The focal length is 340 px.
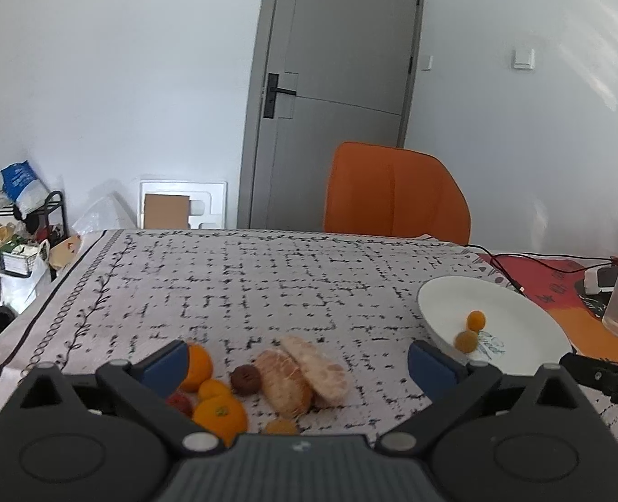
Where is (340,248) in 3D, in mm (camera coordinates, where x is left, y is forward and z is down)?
(-52, 562, -5)

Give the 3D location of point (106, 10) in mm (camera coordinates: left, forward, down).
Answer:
(1023, 1167, -1252)

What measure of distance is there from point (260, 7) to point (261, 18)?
0.07 meters

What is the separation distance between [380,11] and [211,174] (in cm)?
131.4

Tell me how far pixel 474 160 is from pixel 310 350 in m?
1.29

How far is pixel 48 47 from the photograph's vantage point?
1.14 metres

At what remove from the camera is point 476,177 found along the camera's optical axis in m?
1.26

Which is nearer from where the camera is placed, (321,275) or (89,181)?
(321,275)

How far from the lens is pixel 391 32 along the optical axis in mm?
1566

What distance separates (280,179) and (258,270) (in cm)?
139.6

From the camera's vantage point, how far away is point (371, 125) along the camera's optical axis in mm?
1772

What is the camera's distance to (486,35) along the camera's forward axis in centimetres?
108.7

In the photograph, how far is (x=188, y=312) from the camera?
13.34 inches

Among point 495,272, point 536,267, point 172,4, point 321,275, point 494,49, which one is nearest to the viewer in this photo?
point 321,275

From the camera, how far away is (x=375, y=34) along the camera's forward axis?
1.56 m

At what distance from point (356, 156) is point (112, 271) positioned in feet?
2.17

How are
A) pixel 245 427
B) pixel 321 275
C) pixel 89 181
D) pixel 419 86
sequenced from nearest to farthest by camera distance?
1. pixel 245 427
2. pixel 321 275
3. pixel 89 181
4. pixel 419 86

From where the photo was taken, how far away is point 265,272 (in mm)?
448

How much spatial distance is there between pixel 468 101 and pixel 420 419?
61.47 inches

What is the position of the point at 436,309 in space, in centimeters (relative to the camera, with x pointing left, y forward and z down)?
(-15.3, 38.1, 6.9)

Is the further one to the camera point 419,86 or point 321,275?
point 419,86

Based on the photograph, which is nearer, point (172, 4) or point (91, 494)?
point (91, 494)

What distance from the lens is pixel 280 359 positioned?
27.8 cm
